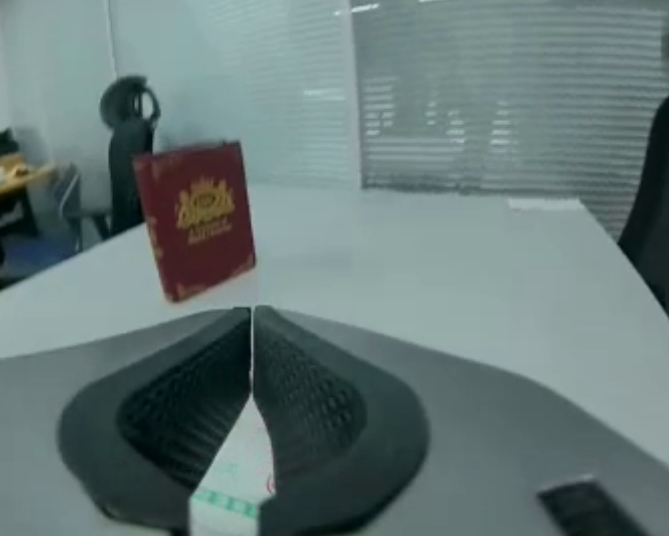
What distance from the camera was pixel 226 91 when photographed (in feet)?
2.66

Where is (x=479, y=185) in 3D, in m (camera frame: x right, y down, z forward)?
(0.364, -0.183, 0.734)

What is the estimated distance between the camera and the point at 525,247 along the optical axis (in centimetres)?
52.6

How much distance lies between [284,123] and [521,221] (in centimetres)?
65.6

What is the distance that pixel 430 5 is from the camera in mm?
529

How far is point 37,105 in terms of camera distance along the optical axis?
1325mm

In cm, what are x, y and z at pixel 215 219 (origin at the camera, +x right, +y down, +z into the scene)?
(-17.3, -6.6, 42.4)

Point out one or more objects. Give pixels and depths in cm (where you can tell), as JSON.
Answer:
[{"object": "pack", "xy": [232, 512]}, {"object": "red book", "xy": [197, 219], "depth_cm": 40.1}]

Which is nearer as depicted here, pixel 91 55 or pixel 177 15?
pixel 177 15

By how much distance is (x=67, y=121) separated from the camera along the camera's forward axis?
123.7 centimetres

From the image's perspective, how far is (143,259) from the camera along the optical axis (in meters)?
0.53

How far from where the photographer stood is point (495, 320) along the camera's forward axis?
1.286ft

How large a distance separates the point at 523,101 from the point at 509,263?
395mm

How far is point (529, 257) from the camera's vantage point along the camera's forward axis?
0.50 meters

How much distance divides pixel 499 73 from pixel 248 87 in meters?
0.69

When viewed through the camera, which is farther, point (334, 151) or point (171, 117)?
point (171, 117)

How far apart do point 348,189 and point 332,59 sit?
0.36m

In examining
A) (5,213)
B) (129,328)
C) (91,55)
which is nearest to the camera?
(129,328)
